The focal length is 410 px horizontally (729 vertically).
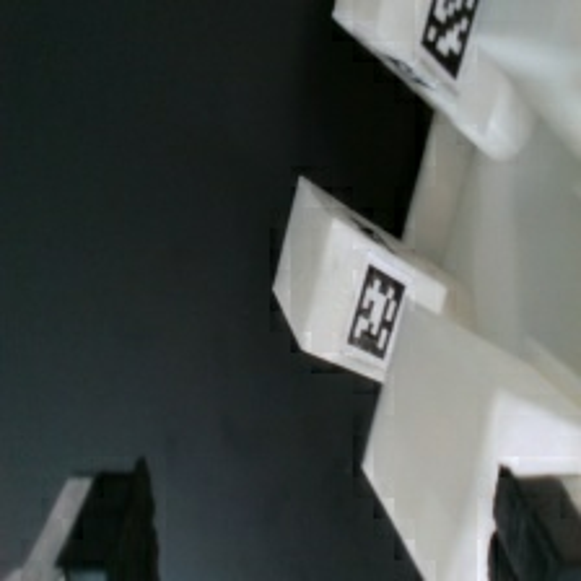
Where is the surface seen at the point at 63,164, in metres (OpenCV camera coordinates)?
(-0.104, -0.031, 0.185)

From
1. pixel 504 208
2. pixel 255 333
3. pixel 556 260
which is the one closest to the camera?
pixel 556 260

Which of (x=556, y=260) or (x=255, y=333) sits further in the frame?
(x=255, y=333)

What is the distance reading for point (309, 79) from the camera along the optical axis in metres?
0.191

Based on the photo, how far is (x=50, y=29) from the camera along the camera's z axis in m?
0.178

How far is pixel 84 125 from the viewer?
0.184 meters

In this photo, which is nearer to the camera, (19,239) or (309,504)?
(19,239)

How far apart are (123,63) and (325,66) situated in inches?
3.57

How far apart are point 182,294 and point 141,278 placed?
2.0cm

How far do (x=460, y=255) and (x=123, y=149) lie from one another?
0.160 m

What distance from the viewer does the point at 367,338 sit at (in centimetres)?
16.1

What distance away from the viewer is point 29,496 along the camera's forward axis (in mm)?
205

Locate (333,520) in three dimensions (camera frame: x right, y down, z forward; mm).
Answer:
(21, 73, 226)

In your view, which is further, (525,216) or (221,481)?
(221,481)

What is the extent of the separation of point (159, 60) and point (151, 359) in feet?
0.261

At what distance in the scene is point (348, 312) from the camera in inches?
6.09

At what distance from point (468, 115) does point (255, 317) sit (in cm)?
10.8

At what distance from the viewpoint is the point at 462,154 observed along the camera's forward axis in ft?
0.655

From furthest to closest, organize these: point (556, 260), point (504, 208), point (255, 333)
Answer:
1. point (255, 333)
2. point (504, 208)
3. point (556, 260)

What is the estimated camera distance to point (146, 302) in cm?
19.8

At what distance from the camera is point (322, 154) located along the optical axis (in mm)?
196

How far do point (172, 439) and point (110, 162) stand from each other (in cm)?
8.2

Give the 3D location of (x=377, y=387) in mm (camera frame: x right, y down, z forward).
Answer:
(44, 31, 218)
